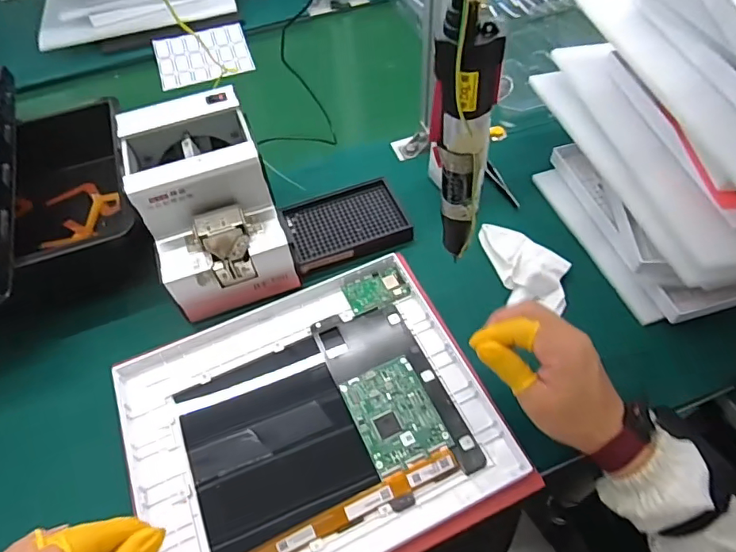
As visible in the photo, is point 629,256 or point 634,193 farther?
point 629,256

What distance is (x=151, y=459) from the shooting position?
1.422ft

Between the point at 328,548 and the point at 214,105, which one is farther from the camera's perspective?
the point at 214,105

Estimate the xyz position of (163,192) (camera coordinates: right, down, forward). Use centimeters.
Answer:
(-18.6, -7.6, 45.2)

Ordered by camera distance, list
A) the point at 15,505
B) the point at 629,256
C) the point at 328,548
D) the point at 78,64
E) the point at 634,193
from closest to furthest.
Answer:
the point at 328,548
the point at 634,193
the point at 629,256
the point at 15,505
the point at 78,64

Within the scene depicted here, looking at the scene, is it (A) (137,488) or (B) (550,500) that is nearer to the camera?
(A) (137,488)

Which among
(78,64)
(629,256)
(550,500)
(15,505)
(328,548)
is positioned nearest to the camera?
(328,548)

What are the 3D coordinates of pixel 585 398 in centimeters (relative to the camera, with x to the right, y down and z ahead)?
(15.7, 8.9, 35.5)

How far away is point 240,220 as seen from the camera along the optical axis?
47.5 centimetres

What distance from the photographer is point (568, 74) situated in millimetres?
559

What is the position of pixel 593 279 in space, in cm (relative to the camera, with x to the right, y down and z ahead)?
(24.0, 0.4, 52.3)

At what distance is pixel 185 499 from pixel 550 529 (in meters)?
0.815

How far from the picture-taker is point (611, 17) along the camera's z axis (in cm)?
49.1

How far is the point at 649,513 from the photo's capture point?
0.342 m

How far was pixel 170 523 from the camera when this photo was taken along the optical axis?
40.7 centimetres

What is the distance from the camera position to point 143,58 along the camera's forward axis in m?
0.835

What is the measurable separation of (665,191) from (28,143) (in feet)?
2.560

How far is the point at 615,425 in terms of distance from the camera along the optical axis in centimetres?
36.2

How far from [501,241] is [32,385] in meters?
0.611

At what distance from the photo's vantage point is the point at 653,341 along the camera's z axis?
0.484 metres

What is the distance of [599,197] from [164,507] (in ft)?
1.763

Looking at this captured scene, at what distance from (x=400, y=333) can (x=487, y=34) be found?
28.2cm

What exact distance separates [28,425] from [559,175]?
721 mm
